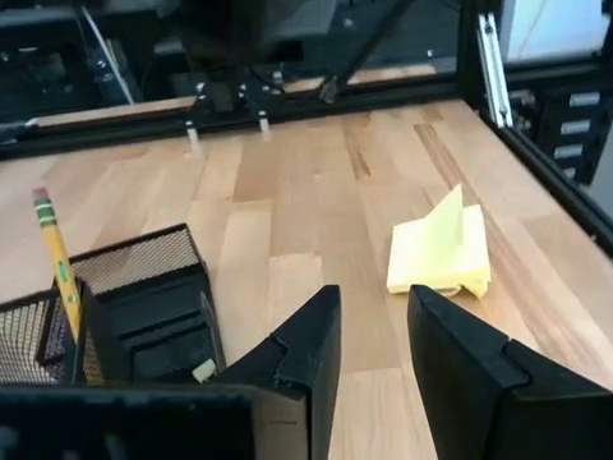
Moving forward 19 cm along where it's aimed, does the hand stay short of the pencil? True or false?
false
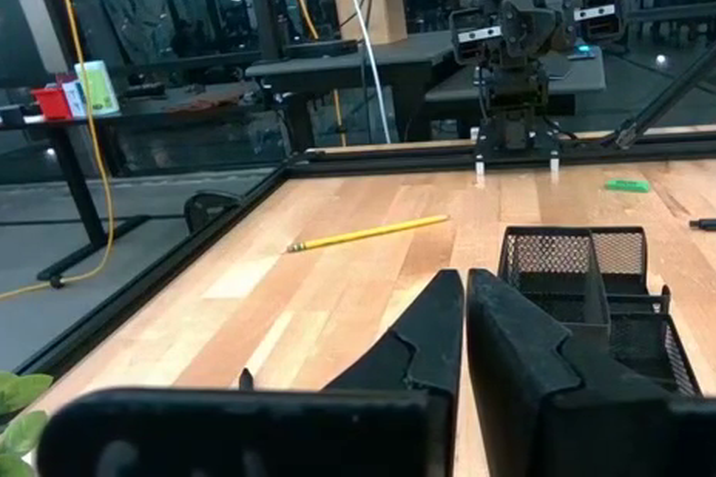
Moving forward 40 cm along where it's aimed, does the hand stay short of the organizer at <573, 267>? True or false?
false
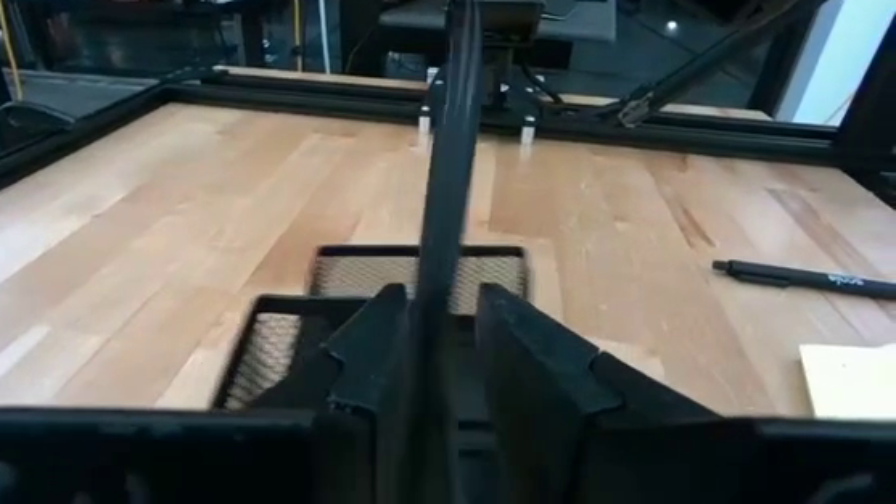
Moving forward 50 cm along where it's aimed, does the hand stay short of the black pen? True or false?
false
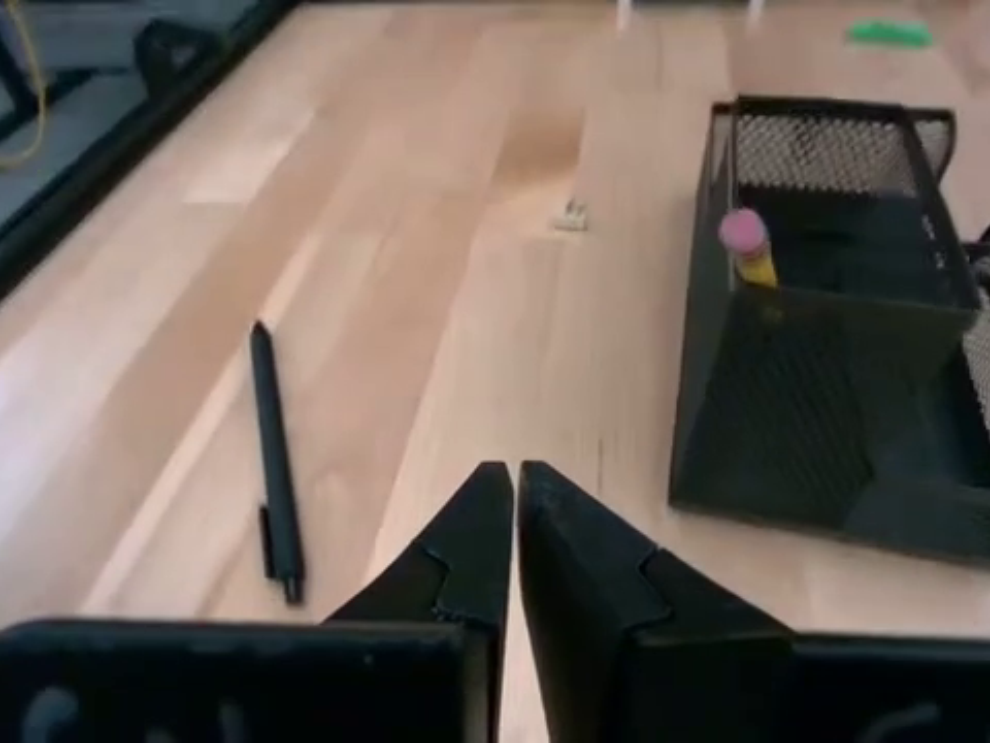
Moving forward 10 cm along where it's aimed, does the hand stay short of the organizer at <869, 432>? True or false?
false
